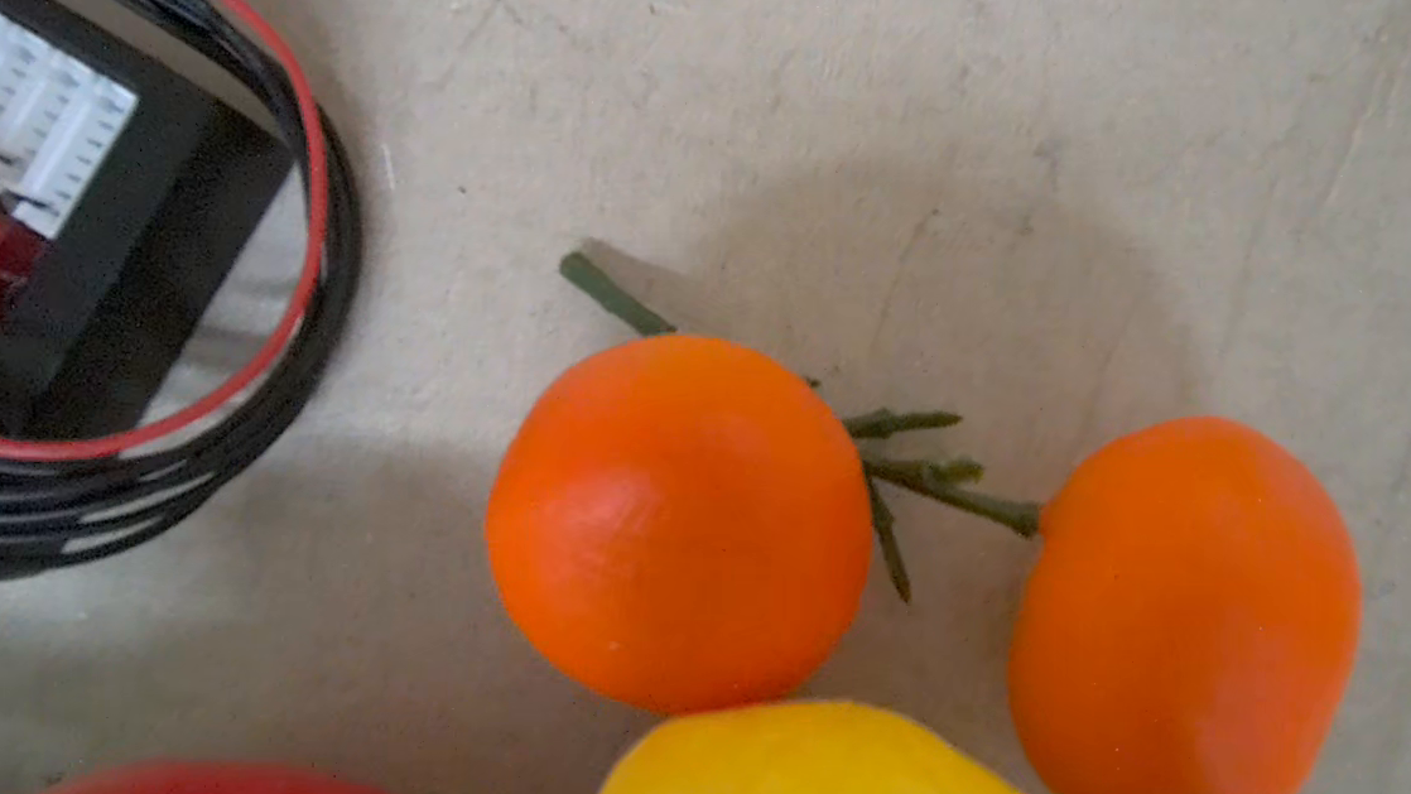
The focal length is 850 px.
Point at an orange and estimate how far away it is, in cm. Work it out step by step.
Pixel: (680, 500)
Opposite edges: (502, 464), (864, 584)
Span in pixels = sqrt((864 - 502)^2 + (584 - 464)^2) = 381 px
True span ≈ 4.1 cm
Distance = focal length * true span / span in pixels = 850 * 4.1 / 381 = 9.1 cm
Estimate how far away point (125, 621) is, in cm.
11.9
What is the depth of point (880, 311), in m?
0.124
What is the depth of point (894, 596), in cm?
12.0
